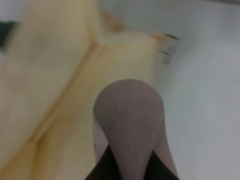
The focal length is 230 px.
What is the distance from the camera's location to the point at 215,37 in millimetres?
348

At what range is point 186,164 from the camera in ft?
1.08

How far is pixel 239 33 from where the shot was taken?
0.33 metres

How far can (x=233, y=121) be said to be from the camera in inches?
12.32

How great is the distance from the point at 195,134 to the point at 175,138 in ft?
0.10

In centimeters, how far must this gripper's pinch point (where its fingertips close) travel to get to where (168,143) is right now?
24.2

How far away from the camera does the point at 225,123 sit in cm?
31.8

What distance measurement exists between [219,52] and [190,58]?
41 millimetres

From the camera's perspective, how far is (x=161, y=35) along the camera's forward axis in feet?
1.24

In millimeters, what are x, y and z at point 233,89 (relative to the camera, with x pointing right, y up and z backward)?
(161, 2, -321)

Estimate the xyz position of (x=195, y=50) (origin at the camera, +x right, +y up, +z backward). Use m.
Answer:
(0.120, 0.065, -0.358)

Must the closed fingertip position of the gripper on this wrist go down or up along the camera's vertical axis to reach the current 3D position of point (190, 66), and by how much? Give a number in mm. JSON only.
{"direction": "up", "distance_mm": 70}

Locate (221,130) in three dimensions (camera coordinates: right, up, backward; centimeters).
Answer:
(14.2, -5.4, -31.9)

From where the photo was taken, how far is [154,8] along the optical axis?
40.2 cm

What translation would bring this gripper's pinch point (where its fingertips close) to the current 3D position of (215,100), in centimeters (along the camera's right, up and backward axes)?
(13.5, 1.7, -21.0)

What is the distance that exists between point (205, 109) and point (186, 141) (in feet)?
0.18

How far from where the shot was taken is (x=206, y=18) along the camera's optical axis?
1.183ft

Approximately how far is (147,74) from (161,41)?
6.3 cm

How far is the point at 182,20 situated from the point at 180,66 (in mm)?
80

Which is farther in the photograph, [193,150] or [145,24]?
[145,24]

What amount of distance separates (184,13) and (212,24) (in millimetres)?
50

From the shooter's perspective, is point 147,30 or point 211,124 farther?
point 147,30

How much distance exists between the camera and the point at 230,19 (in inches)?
13.53
